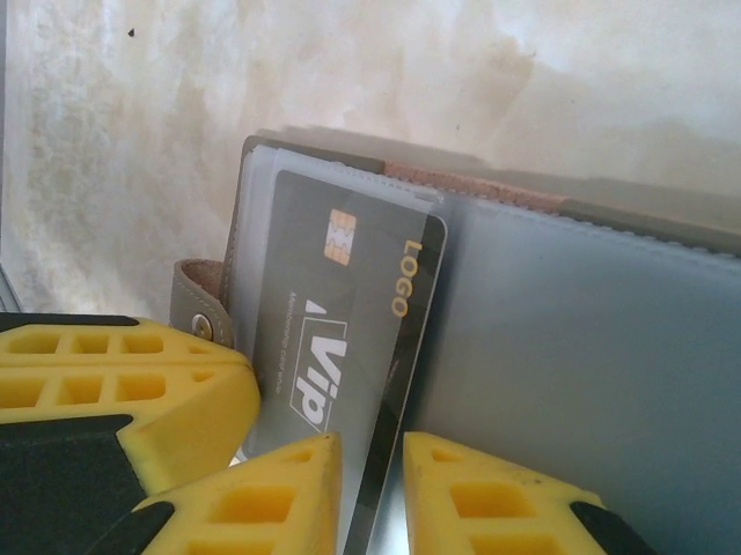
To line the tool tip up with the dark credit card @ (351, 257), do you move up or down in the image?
Up.
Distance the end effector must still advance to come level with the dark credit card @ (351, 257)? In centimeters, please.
2.4 cm.
